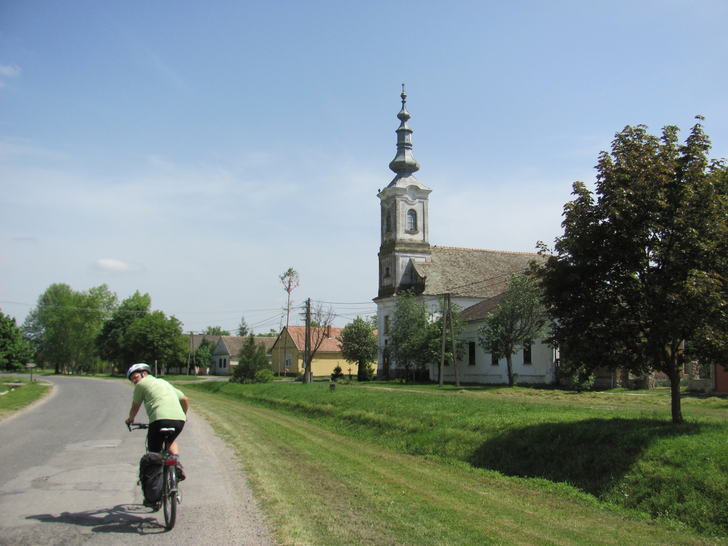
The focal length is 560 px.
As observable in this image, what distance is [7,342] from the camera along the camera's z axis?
50188 mm

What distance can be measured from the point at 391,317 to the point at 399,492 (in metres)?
39.3

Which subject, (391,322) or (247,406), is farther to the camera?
(391,322)

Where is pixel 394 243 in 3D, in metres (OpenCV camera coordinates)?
(2.72, -2.64, 49.94)

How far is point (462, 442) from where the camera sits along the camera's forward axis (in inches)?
501

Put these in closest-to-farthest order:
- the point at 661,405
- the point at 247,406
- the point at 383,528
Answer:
the point at 383,528, the point at 661,405, the point at 247,406

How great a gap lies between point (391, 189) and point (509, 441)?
133 feet

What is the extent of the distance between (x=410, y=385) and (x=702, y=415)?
26794mm

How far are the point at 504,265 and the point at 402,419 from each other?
37.4 meters

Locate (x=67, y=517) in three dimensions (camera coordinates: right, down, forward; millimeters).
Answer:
(-3524, 2907, 6711)

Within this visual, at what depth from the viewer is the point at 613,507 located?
27.0 feet

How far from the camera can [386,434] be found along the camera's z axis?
52.2 feet

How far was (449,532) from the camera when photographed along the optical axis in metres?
6.63

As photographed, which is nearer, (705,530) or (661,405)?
(705,530)

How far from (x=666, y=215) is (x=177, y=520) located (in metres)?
9.42

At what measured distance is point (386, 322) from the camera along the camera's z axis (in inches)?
1940

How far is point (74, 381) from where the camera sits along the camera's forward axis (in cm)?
5525

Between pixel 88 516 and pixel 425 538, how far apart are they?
404cm

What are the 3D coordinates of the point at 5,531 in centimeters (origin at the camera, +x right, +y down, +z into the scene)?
(-386, 279, 609)

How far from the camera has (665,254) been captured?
1033 centimetres

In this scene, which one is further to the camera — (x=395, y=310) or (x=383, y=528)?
(x=395, y=310)

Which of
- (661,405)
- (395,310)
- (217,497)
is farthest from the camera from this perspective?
(395,310)

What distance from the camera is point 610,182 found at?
1096cm
